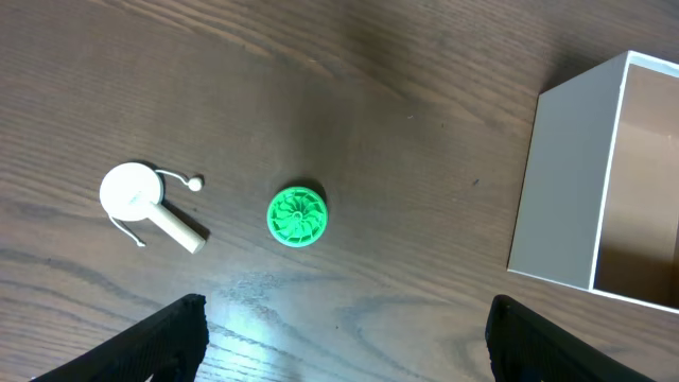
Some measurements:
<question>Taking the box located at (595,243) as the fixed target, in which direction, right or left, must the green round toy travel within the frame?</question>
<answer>right</answer>
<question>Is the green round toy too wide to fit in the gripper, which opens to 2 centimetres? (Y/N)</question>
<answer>Y</answer>
